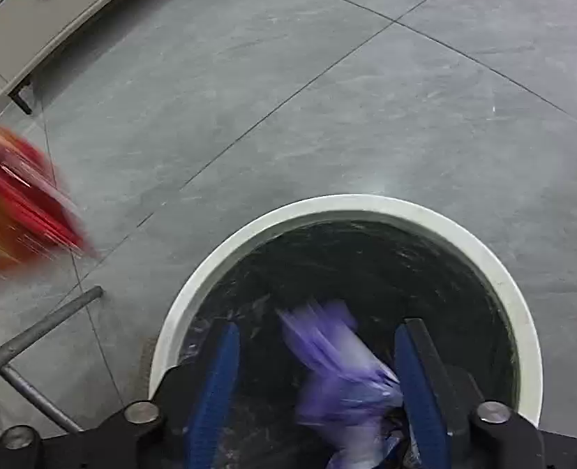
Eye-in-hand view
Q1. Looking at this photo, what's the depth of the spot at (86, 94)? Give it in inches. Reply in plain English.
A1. From the lens, the spot at (86, 94) is about 43.6 inches away.

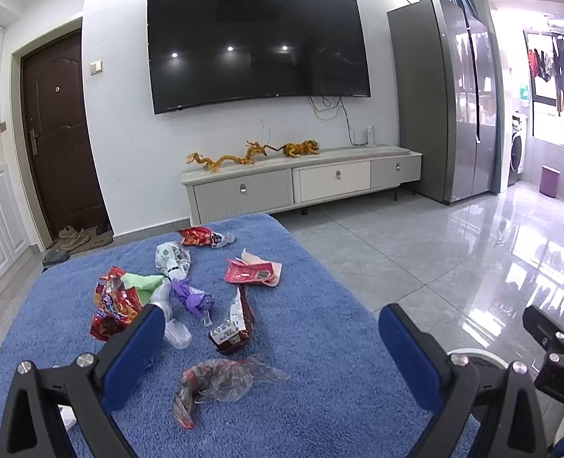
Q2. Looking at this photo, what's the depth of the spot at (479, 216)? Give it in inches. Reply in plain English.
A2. From the lens, the spot at (479, 216) is about 60.5 inches away.

